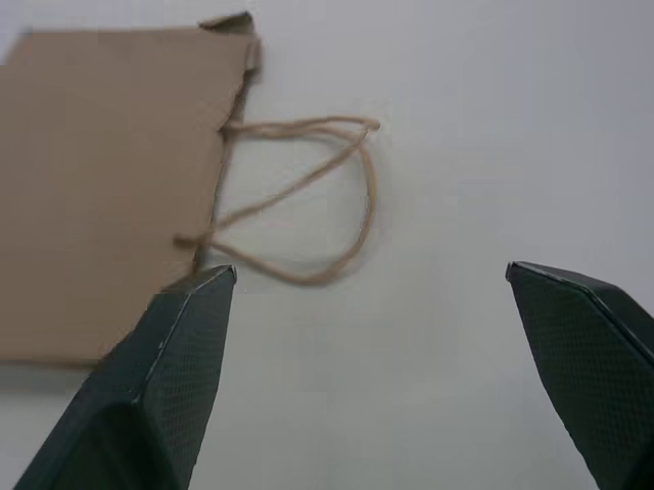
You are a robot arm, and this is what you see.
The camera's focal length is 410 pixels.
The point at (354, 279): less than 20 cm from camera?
Yes
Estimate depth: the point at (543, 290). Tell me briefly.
Roughly 8.6 cm from the viewpoint.
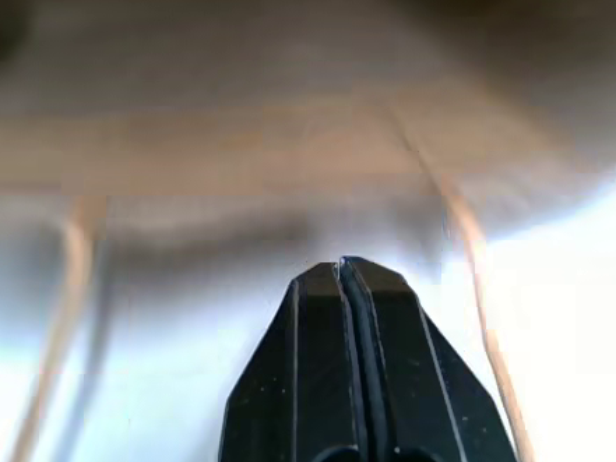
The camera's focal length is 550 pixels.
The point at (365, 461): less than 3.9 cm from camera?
No
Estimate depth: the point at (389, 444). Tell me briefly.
Roughly 5.7 cm from the viewpoint.
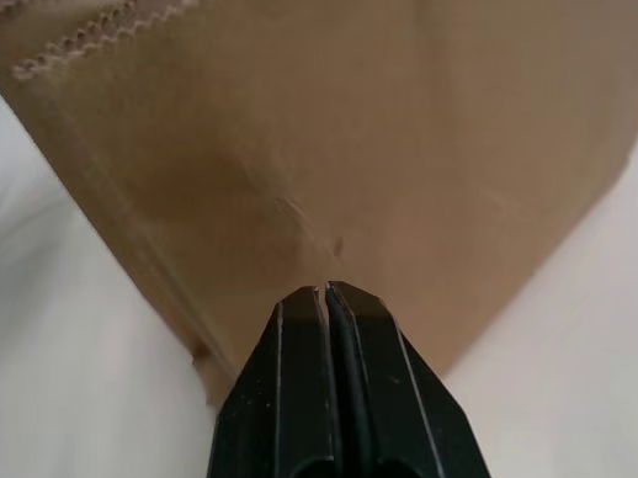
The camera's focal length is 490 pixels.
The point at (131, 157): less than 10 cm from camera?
Yes
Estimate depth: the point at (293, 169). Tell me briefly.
Roughly 9.3 cm from the viewpoint.
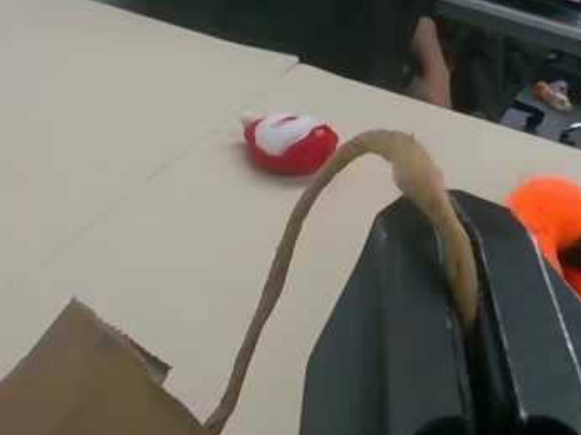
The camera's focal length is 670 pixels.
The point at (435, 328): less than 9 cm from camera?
Yes
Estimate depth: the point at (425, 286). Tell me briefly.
Roughly 6.8 cm from the viewpoint.
